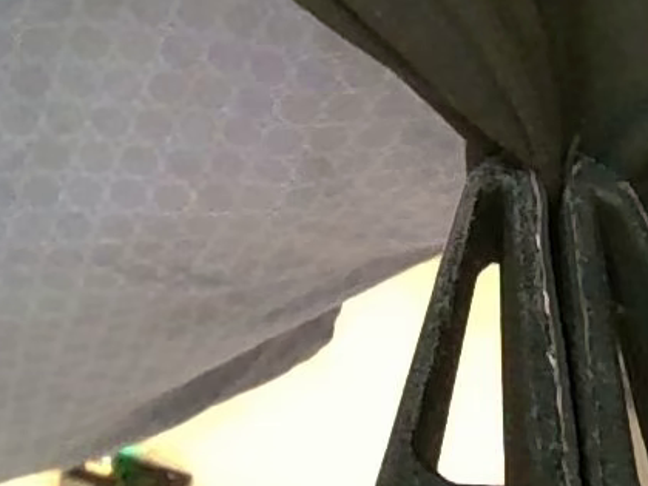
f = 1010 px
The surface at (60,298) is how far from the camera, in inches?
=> 8.2 in.
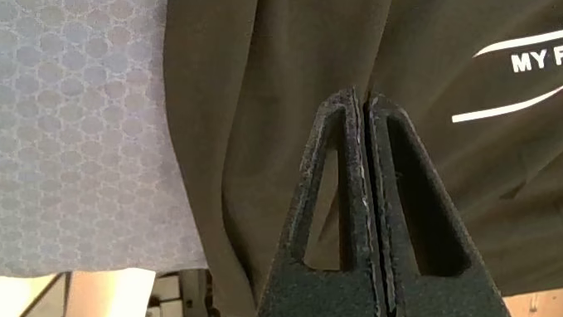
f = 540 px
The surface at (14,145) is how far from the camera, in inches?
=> 7.0 in.
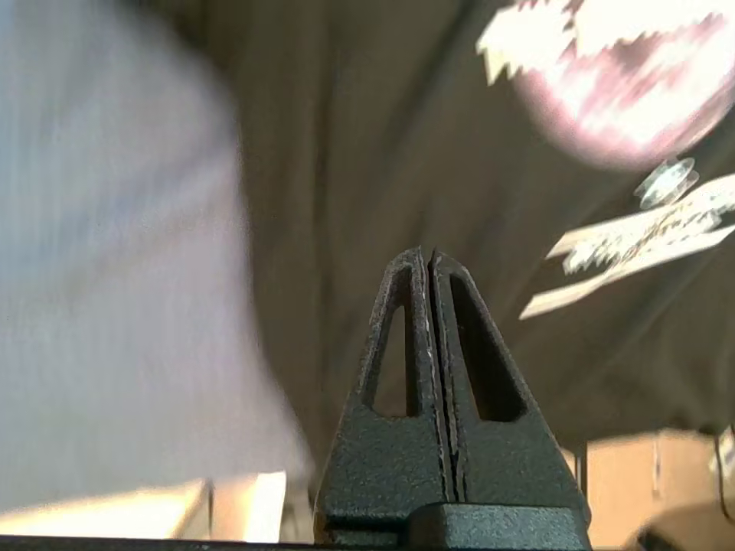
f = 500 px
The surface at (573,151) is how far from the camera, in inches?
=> 8.7 in.
